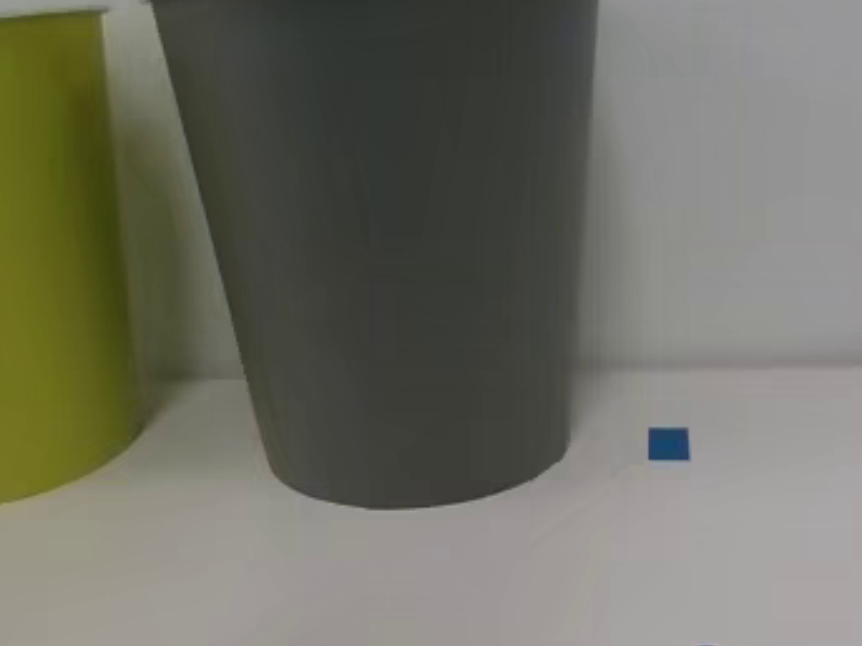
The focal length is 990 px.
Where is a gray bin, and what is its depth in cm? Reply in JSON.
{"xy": [393, 207], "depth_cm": 38.4}
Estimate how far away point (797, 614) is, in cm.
33.7
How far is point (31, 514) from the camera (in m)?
0.48
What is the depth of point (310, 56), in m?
0.36
